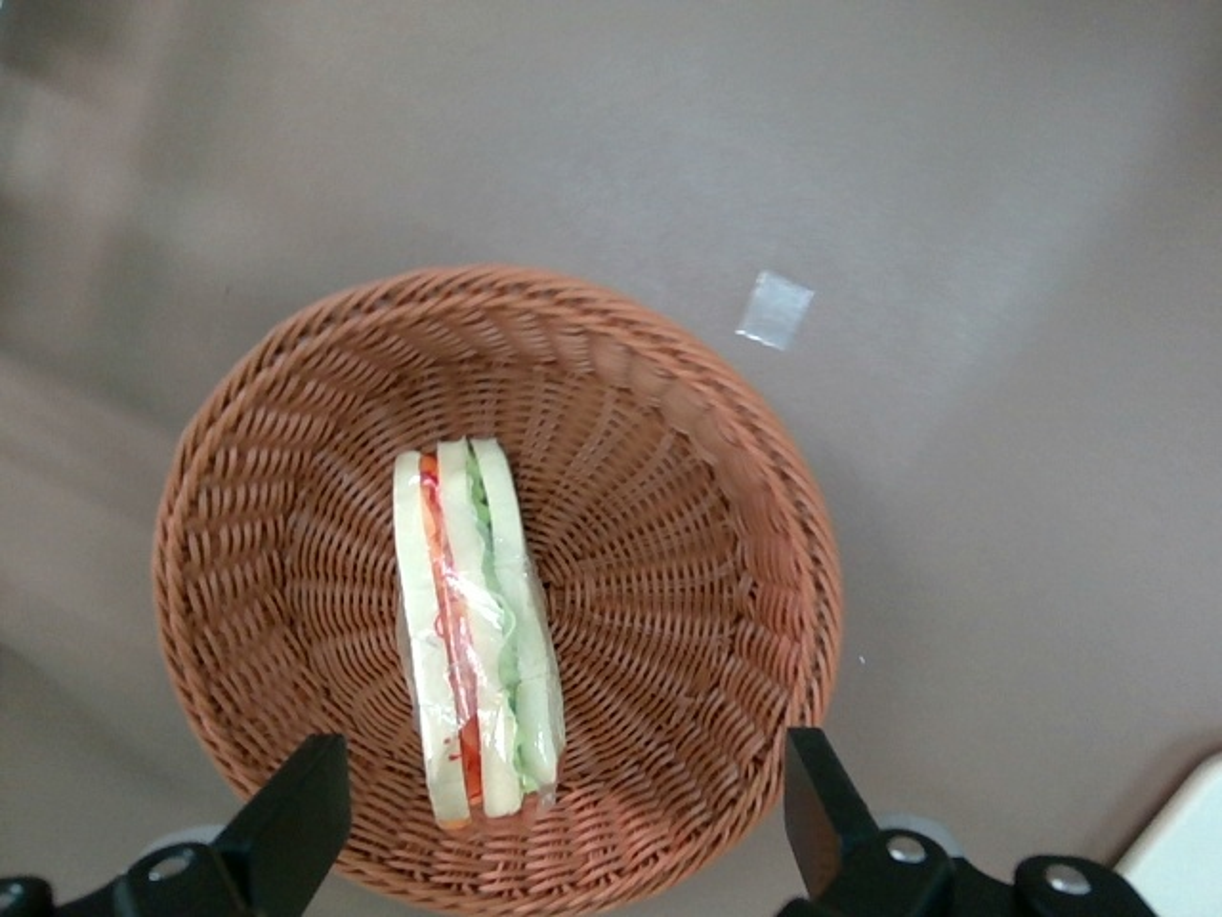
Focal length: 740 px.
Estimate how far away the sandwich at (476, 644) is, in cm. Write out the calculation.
Real span ≈ 14.8 cm
Endpoints: (441, 444), (507, 814)
Span in the image = √((507 − 441)² + (814 − 444)²) = 376 px
Distance from the camera = focal length × real span / span in the image = 740 × 14.8 / 376 = 29.1 cm
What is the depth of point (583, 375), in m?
0.335
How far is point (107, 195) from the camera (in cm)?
34.0
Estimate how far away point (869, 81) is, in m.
0.317
